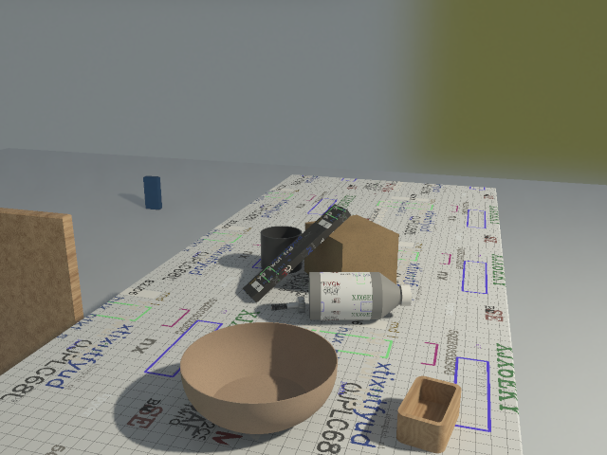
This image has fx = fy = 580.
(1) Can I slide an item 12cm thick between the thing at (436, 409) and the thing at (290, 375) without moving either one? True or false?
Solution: false
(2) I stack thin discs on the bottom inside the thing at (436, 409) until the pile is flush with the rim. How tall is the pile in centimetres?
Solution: approximately 3cm
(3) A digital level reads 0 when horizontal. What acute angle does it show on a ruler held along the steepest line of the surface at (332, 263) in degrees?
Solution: approximately 90°
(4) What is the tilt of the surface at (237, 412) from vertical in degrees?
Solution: approximately 5°
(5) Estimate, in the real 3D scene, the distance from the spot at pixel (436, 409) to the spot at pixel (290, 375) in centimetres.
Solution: approximately 17cm
